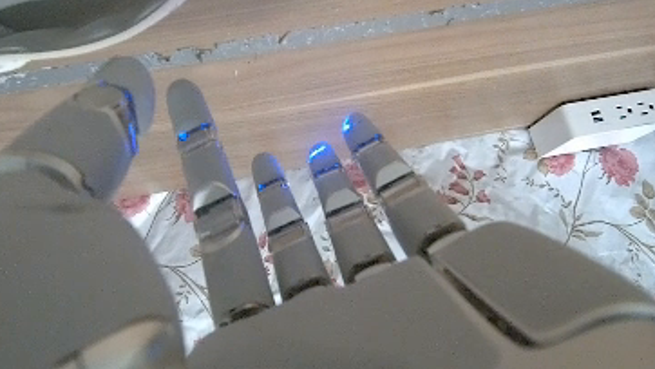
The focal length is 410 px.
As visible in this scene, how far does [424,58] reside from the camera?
0.348 m

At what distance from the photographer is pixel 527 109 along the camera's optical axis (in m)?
0.514

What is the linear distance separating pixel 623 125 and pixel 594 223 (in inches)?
4.56

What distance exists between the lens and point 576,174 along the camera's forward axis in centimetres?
56.9

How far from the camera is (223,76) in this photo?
11.99 inches

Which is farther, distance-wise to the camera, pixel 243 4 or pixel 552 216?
pixel 552 216

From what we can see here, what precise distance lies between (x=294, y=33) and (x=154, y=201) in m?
0.323

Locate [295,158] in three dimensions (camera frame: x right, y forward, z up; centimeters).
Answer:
(-4.1, 49.7, 2.9)

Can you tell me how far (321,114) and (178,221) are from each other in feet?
0.757

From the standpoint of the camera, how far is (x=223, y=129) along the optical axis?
0.382m

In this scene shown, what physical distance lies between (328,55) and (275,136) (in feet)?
0.434

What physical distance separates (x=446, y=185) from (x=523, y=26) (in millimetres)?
230

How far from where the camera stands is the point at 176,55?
0.881 feet

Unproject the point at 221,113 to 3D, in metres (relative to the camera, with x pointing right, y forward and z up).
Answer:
(-0.094, 0.352, 0.058)

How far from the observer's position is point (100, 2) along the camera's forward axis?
0.667ft

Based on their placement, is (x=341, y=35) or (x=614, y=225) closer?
(x=341, y=35)

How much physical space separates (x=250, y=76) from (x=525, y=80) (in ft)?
0.954

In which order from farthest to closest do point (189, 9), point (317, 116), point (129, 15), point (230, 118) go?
1. point (317, 116)
2. point (230, 118)
3. point (189, 9)
4. point (129, 15)

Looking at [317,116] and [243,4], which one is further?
[317,116]

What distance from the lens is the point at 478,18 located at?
1.031 feet

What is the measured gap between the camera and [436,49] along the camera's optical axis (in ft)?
1.122

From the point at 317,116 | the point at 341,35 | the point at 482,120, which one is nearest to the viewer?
the point at 341,35

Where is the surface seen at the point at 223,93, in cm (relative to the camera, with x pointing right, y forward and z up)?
(-8.6, 32.6, 6.8)
